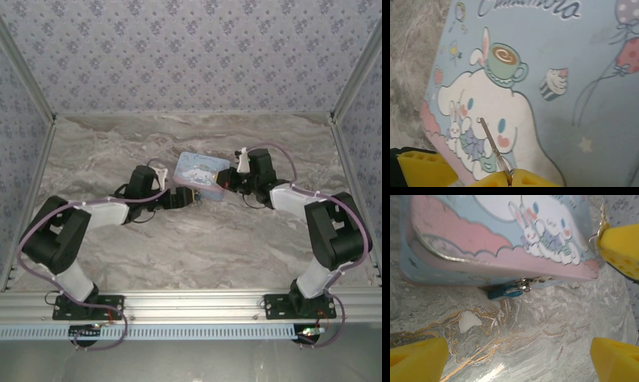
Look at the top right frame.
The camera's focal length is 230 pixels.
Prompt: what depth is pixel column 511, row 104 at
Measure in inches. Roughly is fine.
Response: I'd say 5 in.

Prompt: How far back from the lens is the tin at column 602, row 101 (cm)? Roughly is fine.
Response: Estimated at 9 cm.

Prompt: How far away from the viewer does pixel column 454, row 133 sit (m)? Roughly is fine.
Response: Pixel column 454, row 133 sits about 0.16 m away.

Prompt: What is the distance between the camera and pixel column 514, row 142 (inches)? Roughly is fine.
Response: 5 in from the camera.

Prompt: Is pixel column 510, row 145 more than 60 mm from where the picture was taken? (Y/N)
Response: Y

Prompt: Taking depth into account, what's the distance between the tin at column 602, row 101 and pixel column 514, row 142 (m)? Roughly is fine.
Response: approx 0.05 m

